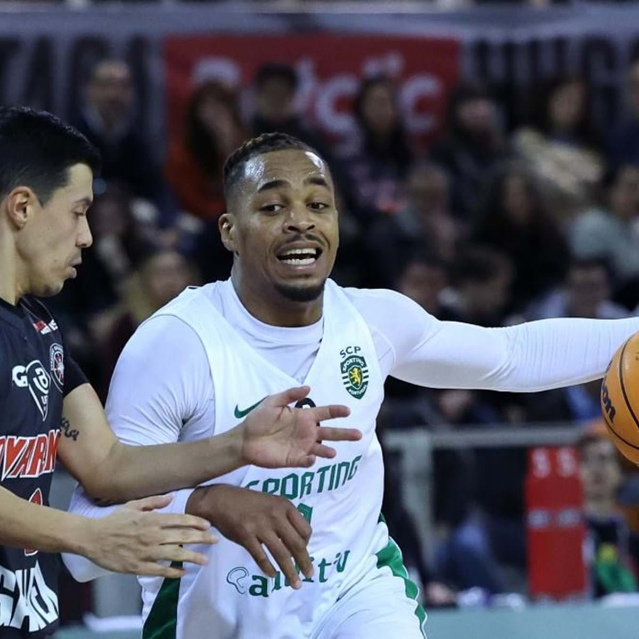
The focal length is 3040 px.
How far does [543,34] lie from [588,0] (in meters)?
2.03

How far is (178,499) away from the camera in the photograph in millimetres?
8258

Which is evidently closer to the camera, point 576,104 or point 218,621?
point 218,621

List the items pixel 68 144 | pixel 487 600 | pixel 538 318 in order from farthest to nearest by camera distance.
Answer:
pixel 538 318 → pixel 487 600 → pixel 68 144

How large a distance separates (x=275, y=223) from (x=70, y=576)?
15.0 feet

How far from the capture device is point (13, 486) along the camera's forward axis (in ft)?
25.3

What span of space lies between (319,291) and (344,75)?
454 inches

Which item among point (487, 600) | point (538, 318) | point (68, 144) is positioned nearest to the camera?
point (68, 144)

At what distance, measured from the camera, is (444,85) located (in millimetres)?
20437

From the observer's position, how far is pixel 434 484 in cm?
1458

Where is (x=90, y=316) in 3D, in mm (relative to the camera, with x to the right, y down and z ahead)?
(-1333, -17, 17703)

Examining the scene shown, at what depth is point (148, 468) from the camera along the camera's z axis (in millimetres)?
8266

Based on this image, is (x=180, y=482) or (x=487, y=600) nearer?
(x=180, y=482)

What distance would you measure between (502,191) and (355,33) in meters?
1.53

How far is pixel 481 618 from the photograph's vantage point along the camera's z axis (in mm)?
12680

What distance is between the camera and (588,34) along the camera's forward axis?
20.7m

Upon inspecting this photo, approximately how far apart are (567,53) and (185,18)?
9.00 ft

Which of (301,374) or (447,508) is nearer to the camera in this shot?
(301,374)

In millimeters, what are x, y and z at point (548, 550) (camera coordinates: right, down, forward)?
(1099, 1112, 14633)

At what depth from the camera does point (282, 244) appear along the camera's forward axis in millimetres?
8852

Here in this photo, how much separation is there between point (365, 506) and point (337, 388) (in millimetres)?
388

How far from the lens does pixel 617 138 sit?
21.3m

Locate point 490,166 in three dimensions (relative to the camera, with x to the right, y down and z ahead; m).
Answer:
(1.15, -1.02, 20.42)
